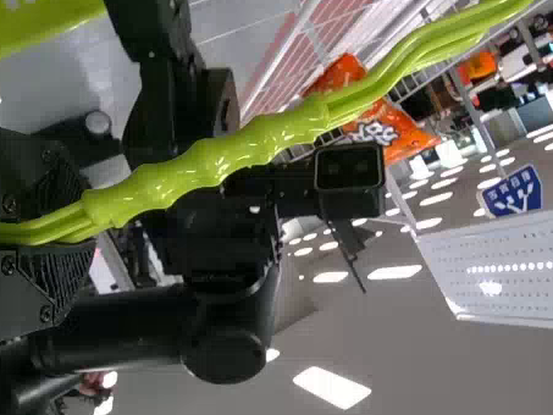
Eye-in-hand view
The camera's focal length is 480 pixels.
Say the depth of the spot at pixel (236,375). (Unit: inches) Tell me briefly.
Maybe 15.1 inches.

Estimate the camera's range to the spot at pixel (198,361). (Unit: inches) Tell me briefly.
About 14.9 inches from the camera.

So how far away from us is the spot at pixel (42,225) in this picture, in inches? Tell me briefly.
The camera is 6.1 inches from the spot at pixel (42,225).

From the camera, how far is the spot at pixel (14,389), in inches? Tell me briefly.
It's roughly 16.3 inches from the lens.

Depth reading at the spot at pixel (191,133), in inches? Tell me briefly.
I'd say 10.2 inches.

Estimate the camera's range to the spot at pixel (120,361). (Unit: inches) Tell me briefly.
Its depth is about 15.7 inches.

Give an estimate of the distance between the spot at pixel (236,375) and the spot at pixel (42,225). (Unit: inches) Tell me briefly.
It's about 10.6 inches.

